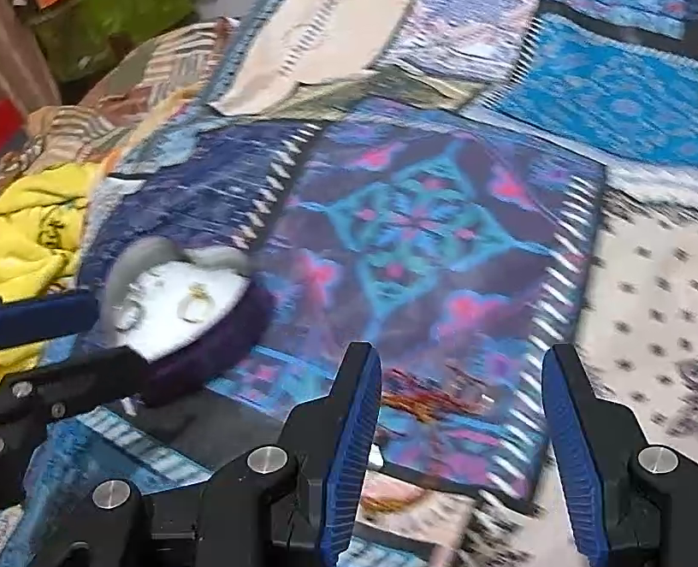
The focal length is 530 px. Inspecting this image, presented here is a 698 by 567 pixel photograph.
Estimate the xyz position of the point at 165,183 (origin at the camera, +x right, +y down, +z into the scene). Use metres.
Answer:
(-0.151, -0.077, 0.407)

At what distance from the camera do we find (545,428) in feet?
0.783

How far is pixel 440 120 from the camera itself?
0.378 metres

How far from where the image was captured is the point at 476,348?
269mm

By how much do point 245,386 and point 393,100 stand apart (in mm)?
264

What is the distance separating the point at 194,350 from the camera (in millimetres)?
270

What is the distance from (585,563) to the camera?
180 mm

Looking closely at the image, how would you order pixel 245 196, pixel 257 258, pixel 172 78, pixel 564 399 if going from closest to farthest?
pixel 564 399
pixel 257 258
pixel 245 196
pixel 172 78

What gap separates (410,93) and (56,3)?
1512mm

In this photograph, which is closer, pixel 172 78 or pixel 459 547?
pixel 459 547

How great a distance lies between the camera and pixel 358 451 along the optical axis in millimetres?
93

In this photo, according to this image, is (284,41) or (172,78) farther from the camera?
(172,78)

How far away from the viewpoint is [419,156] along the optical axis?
0.338m

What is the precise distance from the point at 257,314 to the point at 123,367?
129mm

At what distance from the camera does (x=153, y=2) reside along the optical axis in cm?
151.5

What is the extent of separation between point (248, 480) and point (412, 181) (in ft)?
0.894

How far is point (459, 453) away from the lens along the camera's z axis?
0.239 meters

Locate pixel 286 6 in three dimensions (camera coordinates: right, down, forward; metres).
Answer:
(-0.099, -0.368, 0.644)

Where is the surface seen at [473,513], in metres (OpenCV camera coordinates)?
(0.050, 0.103, 0.213)

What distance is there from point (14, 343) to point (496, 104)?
413 millimetres

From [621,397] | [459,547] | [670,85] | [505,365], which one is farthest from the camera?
[670,85]

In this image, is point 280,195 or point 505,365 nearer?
point 505,365

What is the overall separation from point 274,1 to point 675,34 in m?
0.539
